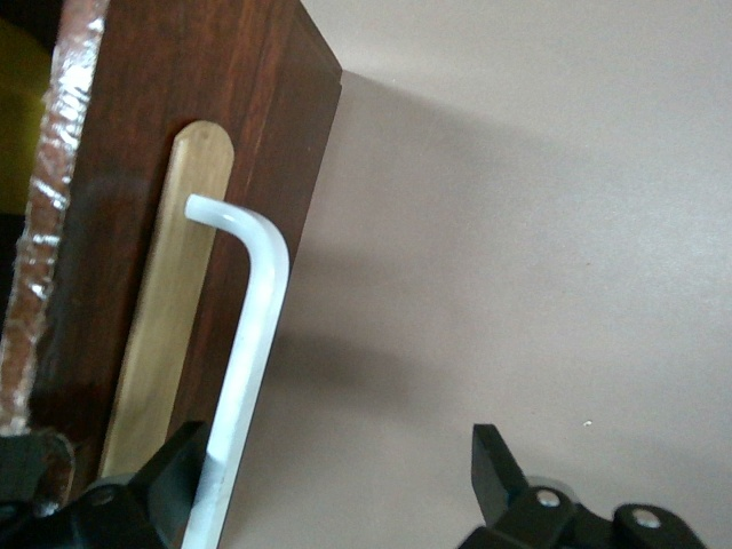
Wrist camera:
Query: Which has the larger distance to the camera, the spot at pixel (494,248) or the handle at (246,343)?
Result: the spot at pixel (494,248)
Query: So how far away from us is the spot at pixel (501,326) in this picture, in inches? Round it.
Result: 10 inches
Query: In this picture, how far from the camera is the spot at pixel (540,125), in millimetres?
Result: 249 millimetres
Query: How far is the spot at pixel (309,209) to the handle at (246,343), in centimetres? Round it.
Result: 16 centimetres
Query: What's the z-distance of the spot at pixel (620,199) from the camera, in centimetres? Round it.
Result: 24 centimetres
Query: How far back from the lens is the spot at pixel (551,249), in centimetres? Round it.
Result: 25 centimetres
